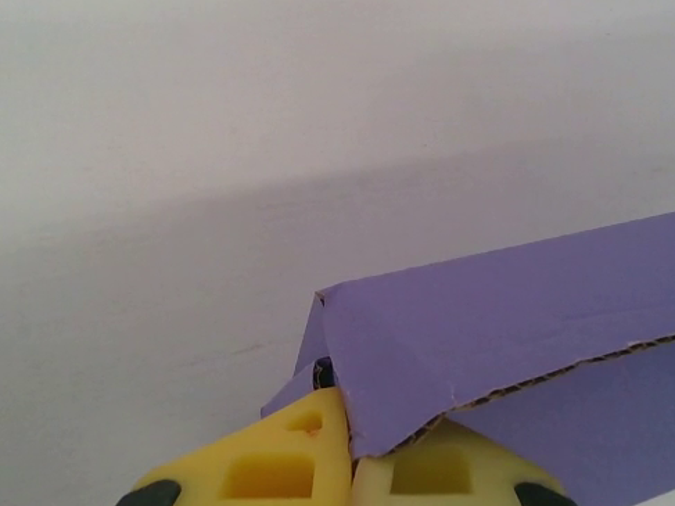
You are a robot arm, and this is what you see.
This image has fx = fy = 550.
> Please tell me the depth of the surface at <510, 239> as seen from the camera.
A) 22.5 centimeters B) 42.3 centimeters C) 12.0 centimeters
A
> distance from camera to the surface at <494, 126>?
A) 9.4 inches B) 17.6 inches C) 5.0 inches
A
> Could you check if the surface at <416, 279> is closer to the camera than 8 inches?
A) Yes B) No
A
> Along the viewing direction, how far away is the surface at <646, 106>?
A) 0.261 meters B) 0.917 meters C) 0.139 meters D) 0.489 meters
A
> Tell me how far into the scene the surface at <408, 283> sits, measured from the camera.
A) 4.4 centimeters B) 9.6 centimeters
B
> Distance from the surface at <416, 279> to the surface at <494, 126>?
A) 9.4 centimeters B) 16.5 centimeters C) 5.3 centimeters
B
